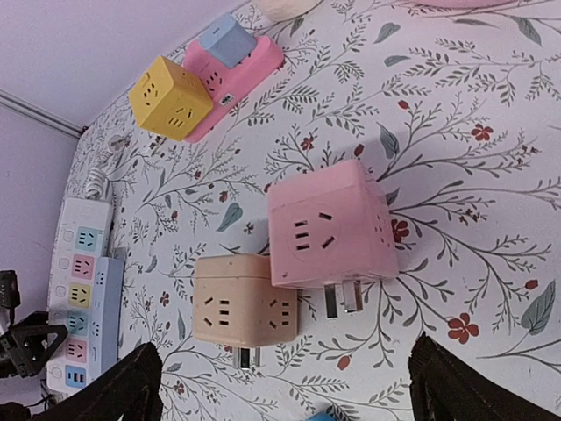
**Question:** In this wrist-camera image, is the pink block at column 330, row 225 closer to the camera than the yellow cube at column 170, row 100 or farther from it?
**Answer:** Closer.

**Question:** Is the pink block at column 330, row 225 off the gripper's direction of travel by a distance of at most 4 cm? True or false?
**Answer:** True.

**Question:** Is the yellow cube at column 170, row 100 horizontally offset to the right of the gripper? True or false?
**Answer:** False.

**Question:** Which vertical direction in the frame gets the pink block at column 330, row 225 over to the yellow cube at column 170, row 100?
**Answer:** Up.

